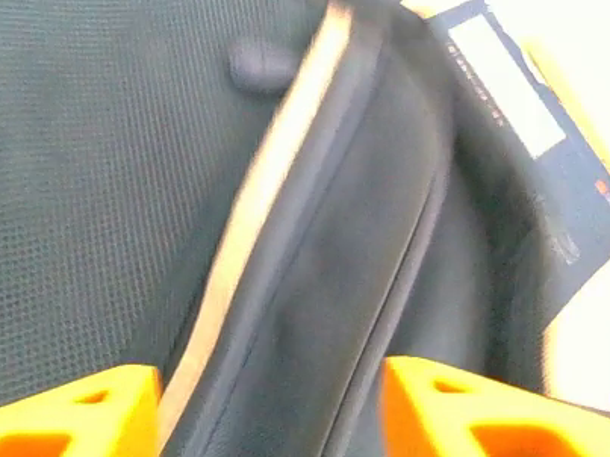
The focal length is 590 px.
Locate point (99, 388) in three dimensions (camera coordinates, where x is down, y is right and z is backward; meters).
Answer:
(0.022, -0.029, -0.083)

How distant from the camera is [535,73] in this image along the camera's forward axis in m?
0.40

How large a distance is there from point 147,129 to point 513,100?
275 mm

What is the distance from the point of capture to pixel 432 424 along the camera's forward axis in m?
0.07

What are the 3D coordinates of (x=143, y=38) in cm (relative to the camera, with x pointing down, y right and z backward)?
(-6.6, -5.7, -19.8)

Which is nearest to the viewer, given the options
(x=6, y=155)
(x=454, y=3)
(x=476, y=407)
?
(x=476, y=407)

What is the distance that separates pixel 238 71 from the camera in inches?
8.21

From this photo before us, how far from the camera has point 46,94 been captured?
178 millimetres

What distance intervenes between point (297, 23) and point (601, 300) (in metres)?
0.27

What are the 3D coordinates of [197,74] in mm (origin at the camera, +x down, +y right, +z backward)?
(-55, -38, -204)

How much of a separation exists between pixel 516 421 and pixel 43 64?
170 mm

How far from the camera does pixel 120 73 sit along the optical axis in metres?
0.19

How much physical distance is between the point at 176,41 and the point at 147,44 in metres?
0.01

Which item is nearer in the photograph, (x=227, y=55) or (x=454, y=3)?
(x=227, y=55)

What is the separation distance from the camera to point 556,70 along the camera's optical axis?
0.41 metres

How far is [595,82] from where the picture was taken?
0.42m

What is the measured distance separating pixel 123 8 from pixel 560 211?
285mm

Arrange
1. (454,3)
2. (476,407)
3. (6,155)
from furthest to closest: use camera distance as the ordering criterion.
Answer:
1. (454,3)
2. (6,155)
3. (476,407)

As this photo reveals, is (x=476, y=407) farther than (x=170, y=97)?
No

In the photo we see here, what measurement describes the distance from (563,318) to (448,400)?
0.31 m

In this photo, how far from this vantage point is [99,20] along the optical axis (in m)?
0.19

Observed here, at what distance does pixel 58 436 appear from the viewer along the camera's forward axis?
0.07 m
